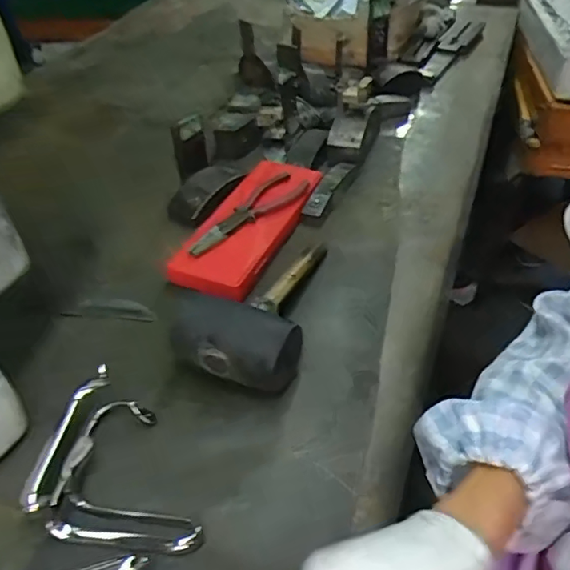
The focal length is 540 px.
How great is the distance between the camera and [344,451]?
1.549 ft

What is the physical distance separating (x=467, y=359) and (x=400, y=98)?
845 millimetres

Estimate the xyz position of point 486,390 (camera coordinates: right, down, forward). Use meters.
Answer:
(0.133, 0.069, 0.357)

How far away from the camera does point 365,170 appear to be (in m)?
0.811

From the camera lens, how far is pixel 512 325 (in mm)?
1611

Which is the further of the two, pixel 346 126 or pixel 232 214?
pixel 346 126

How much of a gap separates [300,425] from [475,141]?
2.029ft

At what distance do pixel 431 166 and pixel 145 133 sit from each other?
467mm

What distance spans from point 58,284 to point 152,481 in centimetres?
28.2

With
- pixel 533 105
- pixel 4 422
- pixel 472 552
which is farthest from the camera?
pixel 533 105

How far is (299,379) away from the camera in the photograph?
520 mm

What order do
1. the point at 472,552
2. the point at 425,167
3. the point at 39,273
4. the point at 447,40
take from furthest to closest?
the point at 447,40 → the point at 425,167 → the point at 39,273 → the point at 472,552

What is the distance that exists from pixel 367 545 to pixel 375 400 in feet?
0.827

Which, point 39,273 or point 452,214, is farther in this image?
point 452,214

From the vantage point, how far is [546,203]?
178.0 centimetres

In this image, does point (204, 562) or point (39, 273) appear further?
point (39, 273)

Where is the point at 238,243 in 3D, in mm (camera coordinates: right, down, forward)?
(-55, -50, 653)

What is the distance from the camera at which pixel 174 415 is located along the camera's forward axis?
0.503 m

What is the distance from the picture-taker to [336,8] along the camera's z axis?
117.3cm

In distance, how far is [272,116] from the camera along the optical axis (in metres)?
0.877

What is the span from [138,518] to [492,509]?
27.3 cm

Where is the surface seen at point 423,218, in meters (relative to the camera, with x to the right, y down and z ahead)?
(0.188, -0.091, 0.734)

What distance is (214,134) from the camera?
0.817m
